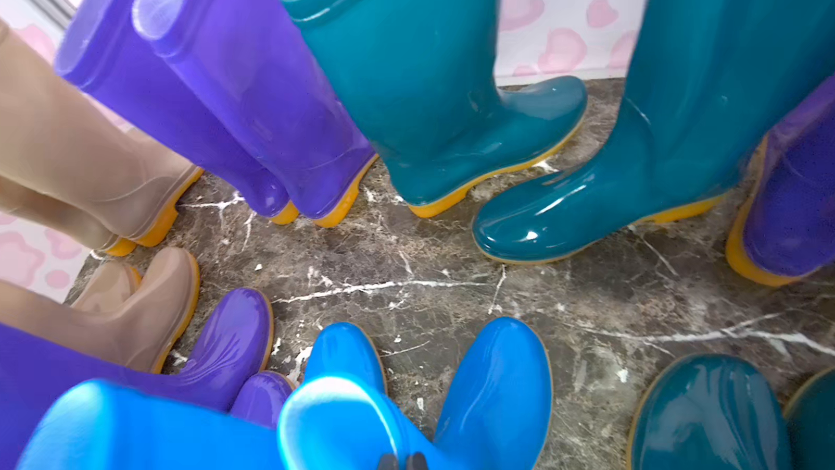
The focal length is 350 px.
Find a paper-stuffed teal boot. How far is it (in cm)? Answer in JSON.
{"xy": [395, 21], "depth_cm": 22.7}
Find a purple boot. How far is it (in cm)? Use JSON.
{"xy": [211, 19], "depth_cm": 26.0}
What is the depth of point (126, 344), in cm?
41.2
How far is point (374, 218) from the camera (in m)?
0.47
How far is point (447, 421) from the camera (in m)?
0.30
